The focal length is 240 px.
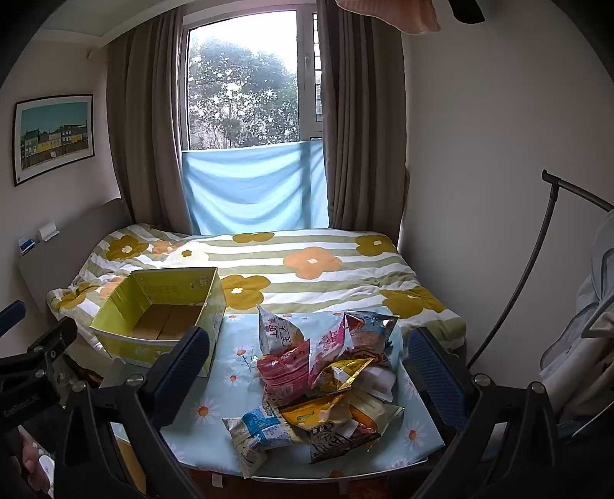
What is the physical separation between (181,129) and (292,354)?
183.5 cm

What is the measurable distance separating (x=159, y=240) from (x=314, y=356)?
1.425 metres

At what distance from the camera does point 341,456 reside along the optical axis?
0.280 m

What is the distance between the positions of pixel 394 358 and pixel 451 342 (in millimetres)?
354

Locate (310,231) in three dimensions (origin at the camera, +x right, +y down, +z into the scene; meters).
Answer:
(0.015, -0.204, 1.493)

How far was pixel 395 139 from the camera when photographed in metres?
1.358

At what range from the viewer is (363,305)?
82.1cm

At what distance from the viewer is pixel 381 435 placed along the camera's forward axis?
0.298m

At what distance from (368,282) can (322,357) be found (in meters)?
0.645

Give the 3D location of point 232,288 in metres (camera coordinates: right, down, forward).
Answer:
(-0.337, 0.111, 1.010)

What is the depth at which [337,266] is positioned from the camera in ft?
3.748

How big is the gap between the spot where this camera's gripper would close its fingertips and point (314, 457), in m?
0.291

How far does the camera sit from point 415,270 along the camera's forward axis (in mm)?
1387

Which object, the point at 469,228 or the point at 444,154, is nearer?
the point at 469,228

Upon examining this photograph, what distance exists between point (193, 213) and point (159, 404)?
1843 millimetres

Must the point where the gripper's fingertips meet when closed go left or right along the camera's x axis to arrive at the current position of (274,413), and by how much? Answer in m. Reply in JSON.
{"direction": "left", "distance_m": 0.052}

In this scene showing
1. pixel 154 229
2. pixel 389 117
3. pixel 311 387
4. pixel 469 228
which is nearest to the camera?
pixel 311 387

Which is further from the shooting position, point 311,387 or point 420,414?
point 311,387

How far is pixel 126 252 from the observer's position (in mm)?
1163

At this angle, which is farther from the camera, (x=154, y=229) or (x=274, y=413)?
(x=154, y=229)

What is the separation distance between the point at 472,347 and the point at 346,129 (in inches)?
55.44

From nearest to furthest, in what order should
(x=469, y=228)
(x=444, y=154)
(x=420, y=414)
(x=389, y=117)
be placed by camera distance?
(x=420, y=414) → (x=469, y=228) → (x=444, y=154) → (x=389, y=117)

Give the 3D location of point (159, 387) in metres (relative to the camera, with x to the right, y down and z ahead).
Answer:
(-0.060, 0.049, 0.071)

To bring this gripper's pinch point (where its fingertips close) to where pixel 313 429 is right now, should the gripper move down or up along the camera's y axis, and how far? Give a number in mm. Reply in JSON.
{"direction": "down", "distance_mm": 191}

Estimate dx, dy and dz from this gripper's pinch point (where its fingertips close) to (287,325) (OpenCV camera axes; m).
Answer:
(-0.041, 0.080, 0.304)

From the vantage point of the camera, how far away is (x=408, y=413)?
0.322 metres

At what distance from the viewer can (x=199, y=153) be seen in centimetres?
147.7
